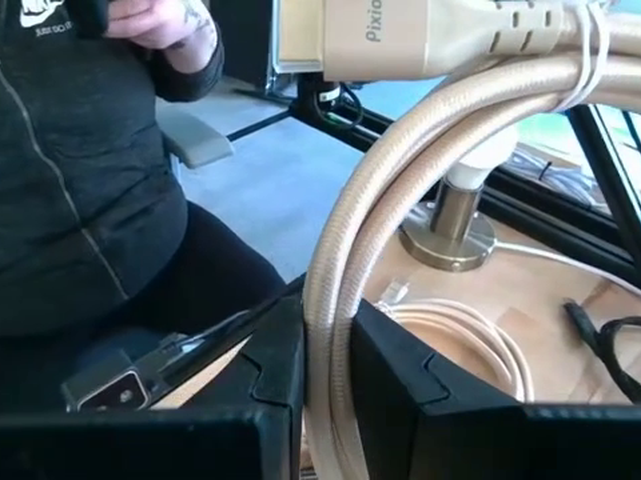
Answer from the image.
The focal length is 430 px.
measured depth of the beige coil at 329,288:
0.09 m
the pale plug at 426,39 distance to camera:
0.09 m
direct distance the point at 120,371–the beige coil at 329,288:
0.25 m
camera depth of the point at 419,168:
0.09 m
depth difference (the point at 120,371 farther than the point at 345,344):
0.19 m
the point at 568,378 range from camera:
0.36 m
distance from camera to the point at 278,58:
0.09 m
